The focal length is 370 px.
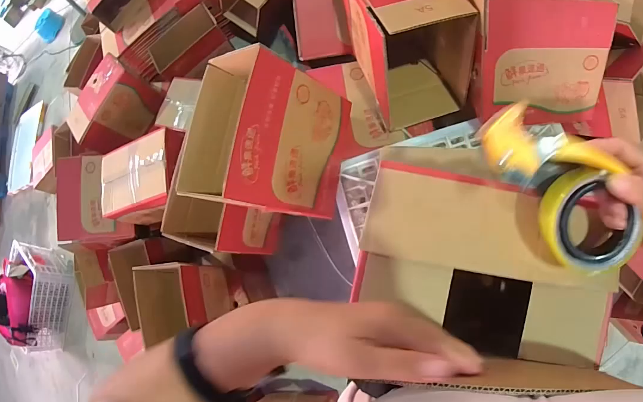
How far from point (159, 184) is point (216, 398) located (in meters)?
0.704

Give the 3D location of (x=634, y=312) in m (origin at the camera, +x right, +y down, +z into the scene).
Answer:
(1.011, 0.403, 0.849)

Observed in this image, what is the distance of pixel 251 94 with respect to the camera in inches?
22.64

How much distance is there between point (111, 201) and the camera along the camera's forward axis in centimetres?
88.7

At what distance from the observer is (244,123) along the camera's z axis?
573 millimetres

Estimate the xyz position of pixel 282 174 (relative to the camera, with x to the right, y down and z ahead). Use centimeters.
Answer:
(-7.0, -4.7, 65.0)

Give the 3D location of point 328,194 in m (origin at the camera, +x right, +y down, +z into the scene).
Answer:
(0.015, -0.013, 0.766)

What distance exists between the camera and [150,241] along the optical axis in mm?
1047

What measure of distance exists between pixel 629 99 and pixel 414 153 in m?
0.537

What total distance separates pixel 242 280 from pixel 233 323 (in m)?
0.928

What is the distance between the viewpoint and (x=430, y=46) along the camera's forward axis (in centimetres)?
81.8

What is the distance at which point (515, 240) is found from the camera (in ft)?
0.986

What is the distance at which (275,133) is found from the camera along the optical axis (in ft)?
2.045

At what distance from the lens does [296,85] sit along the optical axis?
649 mm

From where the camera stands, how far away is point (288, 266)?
1339 mm

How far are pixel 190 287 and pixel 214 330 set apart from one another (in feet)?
2.252
